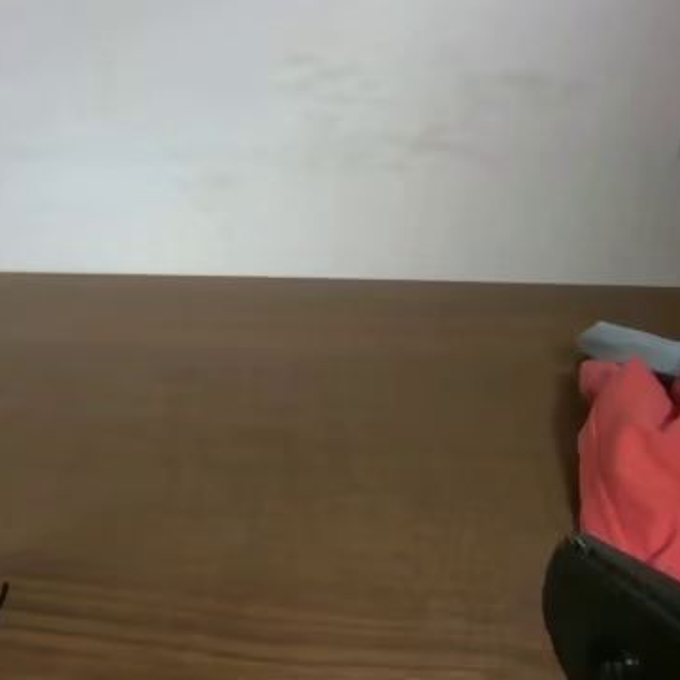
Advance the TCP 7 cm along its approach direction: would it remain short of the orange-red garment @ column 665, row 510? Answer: yes
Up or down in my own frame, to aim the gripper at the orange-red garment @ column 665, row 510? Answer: down
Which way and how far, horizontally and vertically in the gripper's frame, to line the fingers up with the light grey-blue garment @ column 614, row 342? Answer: 24.7 cm to the right / 11.1 cm down
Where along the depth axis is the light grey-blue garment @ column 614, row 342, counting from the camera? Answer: 43.1 cm
